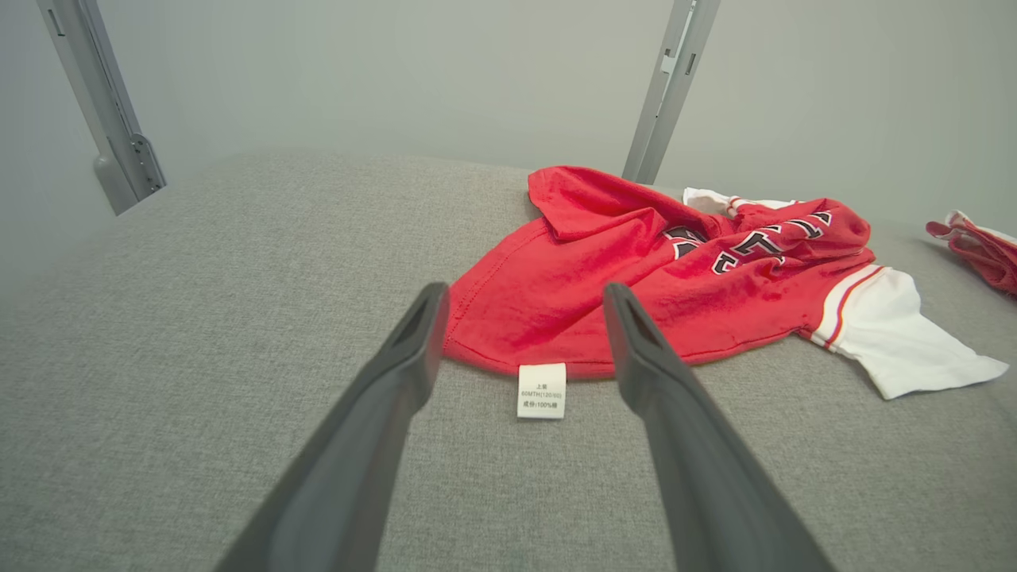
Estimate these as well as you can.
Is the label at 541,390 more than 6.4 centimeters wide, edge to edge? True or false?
false
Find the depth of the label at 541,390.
0.204 meters from the camera.
